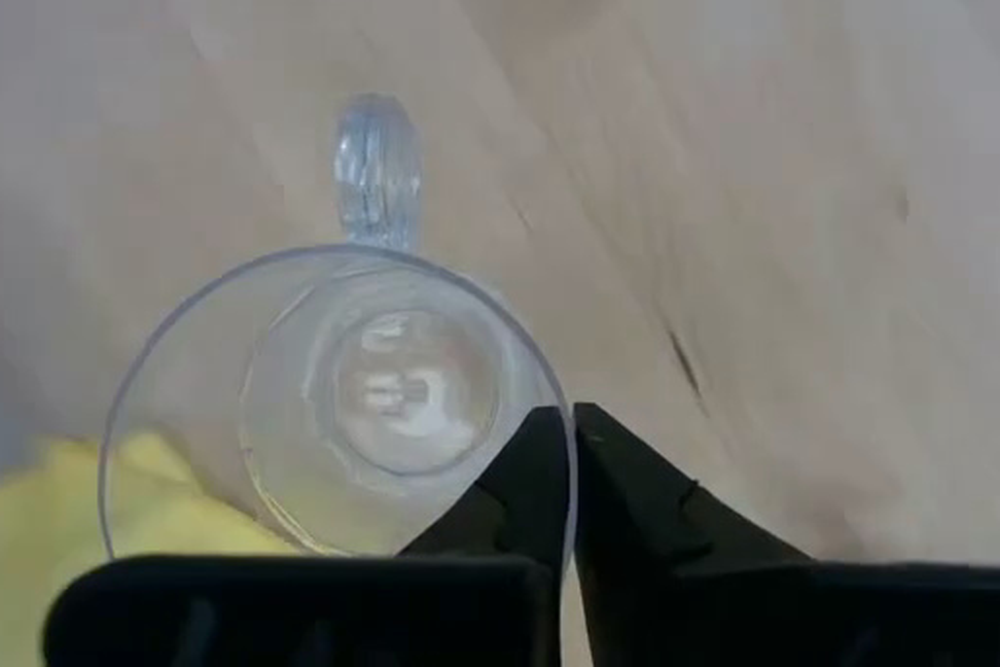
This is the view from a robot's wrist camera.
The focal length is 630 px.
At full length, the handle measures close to 2 inches.
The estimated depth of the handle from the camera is 9 inches.
